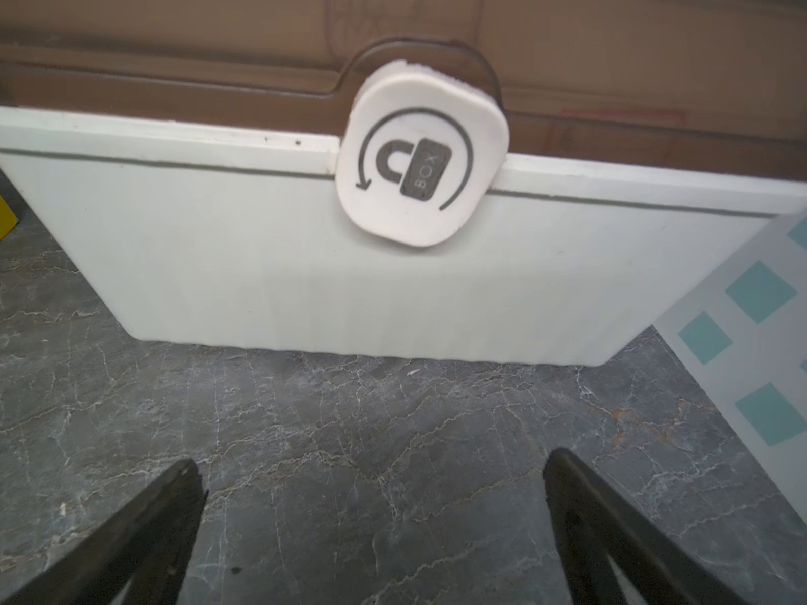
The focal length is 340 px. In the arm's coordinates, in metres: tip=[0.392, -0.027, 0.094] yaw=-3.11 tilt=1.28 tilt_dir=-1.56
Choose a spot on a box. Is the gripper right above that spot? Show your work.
Box: at (307, 271)
Going straight down, the gripper lands at: (352, 558)
Error right in the picture ≈ -0.028 m
Error up in the picture ≈ 0.088 m
Picture right, in the arm's axes = (cos(yaw), sin(yaw)) = (cos(-3.11), sin(-3.11)) = (-1.000, -0.032)
Picture up, in the arm's axes = (-sin(yaw), cos(yaw)) = (0.032, -1.000)
Move = error right · picture right + error up · picture up = -0.028 · (-1.000, -0.032) + 0.088 · (0.032, -1.000) = (0.031, -0.087) m
New position = tip + move = (0.392, -0.027) + (0.031, -0.087) = (0.423, -0.114) m
Distance to move = √(0.031² + (-0.087)²) = 0.092 m
Lined up (within 0.02 m)? 0.092 ≥ 0.02, so no
